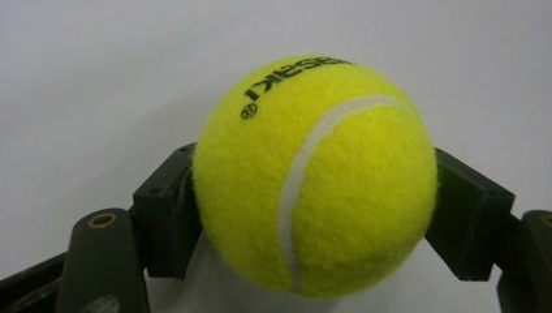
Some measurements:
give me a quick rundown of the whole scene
A yellow-green tennis ball with a white seam and black lettering sits between two dark gripper fingers. The background is a plain, light greyish surface with nothing else on it.
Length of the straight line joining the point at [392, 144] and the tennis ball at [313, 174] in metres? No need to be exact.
0.02
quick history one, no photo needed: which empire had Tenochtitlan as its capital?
The Aztec Empire
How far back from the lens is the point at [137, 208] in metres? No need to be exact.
0.07
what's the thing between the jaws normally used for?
It's normally hit back and forth with rackets in a game of tennis.
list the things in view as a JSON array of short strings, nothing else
["tennis ball", "left gripper finger", "right gripper finger", "plain light surface"]
